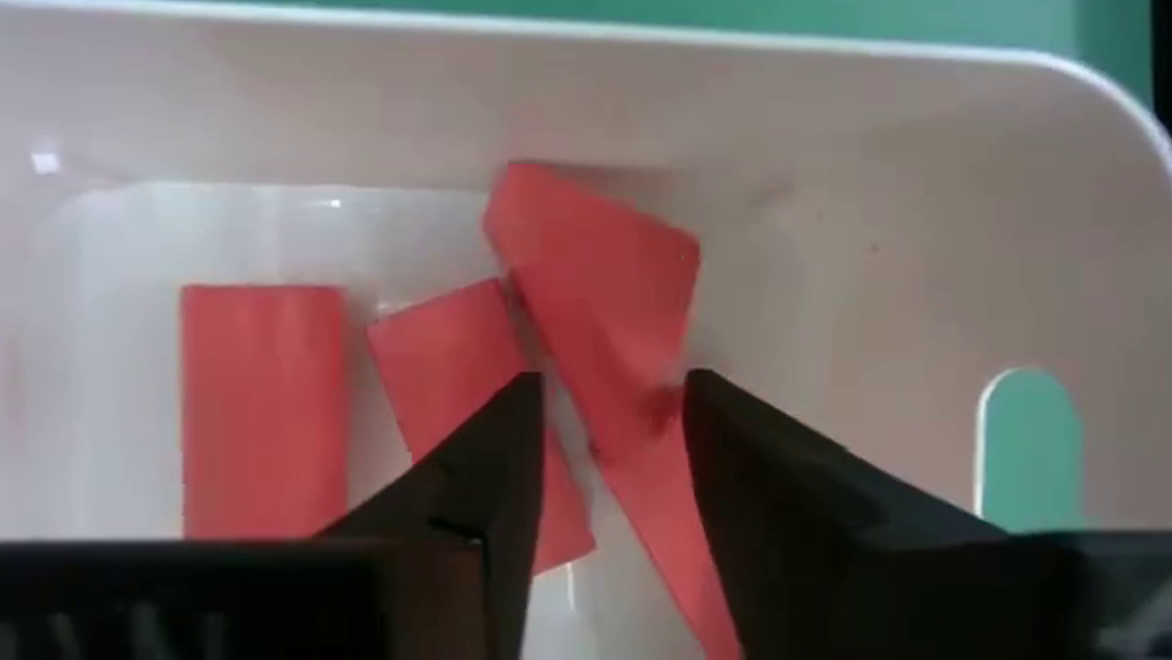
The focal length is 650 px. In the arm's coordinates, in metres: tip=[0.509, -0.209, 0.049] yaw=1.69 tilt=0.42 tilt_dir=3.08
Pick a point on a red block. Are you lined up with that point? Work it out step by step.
Red block: at (603, 331)
Going straight down, the gripper lands at: (614, 395)
Error right in the image ~ -0.002 m
Error up in the image ~ 0.012 m
Image right, in the arm's axes = (cos(yaw), sin(yaw)) = (cos(1.69), sin(1.69)) = (-0.119, 0.993)
Image up, in the arm's axes = (-sin(yaw), cos(yaw)) = (-0.993, -0.119)
Move = error right * image right + error up * image up = -0.002 * (-0.119, 0.993) + 0.012 * (-0.993, -0.119) = (-0.012, -0.003) m
Target = tip + move = (0.509, -0.209) + (-0.012, -0.003) = (0.497, -0.212) m
Length of the move = sqrt((-0.012)**2 + (-0.003)**2) = 0.012 m
Lined up (within 0.02 m)? 0.012 < 0.02, so yes
